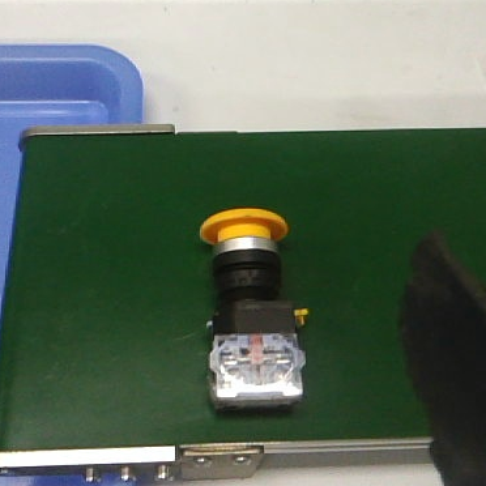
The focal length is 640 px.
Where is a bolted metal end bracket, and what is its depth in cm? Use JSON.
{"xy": [217, 460], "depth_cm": 25.8}
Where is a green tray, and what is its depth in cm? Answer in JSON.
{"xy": [103, 345], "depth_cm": 27.3}
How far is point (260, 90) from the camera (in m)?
0.434
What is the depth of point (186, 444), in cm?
25.2
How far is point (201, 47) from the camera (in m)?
0.454
